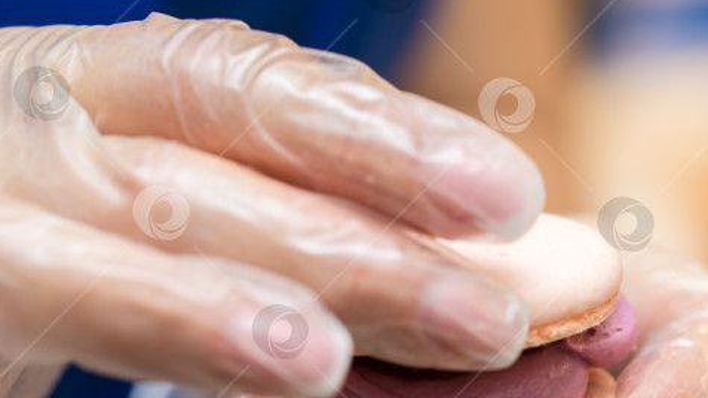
[request] Estimate how far from the lens the macaron top shell @ (552,275) is. Give it in metres. Round it. Digits only.
[reply] 0.15
